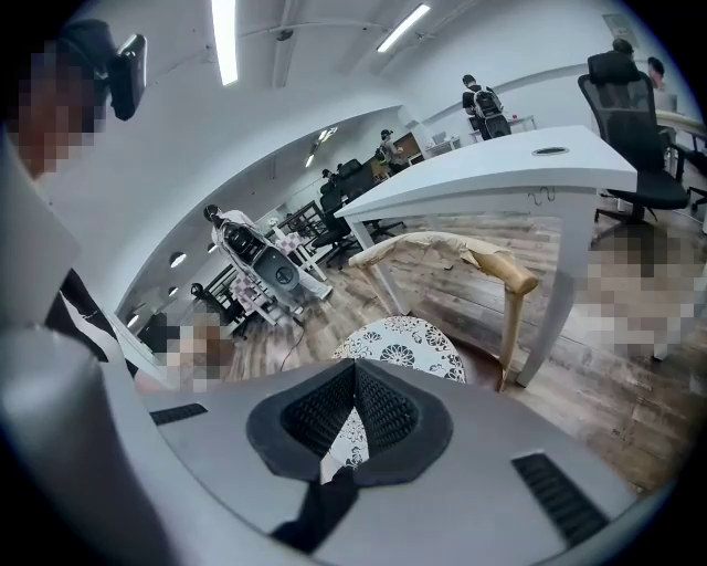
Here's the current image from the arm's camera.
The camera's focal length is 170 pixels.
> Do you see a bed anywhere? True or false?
false
> For the point at x=235, y=163 and the point at x=351, y=426, whose distance to the camera is larger?
the point at x=235, y=163
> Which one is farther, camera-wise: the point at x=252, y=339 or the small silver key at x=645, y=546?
not in view
